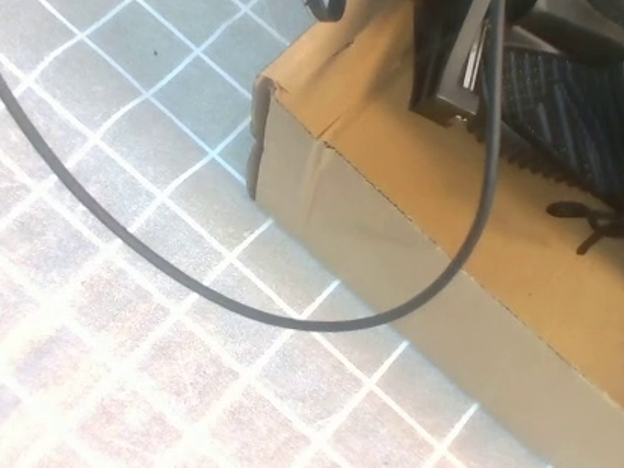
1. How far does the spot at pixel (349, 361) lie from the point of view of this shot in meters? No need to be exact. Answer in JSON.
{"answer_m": 0.47}
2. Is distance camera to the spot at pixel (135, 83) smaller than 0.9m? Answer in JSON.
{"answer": true}
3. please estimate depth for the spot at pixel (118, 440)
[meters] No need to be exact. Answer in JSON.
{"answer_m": 0.44}
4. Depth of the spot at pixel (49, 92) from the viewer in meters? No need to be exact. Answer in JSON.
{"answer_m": 0.50}
